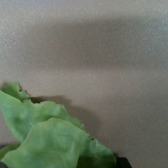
Please identify which of the point at (137, 129) and the lettuce at (53, 156) is nearest the camera. -> The lettuce at (53, 156)
The point at (158, 43) is how far from the camera in meters? -> 0.136 m
Need depth of the point at (89, 108) from the camera. I need it in meters. -> 0.141 m
In this image, is the point at (14, 89) over 0.1 m away from the camera? (yes/no) -> Yes
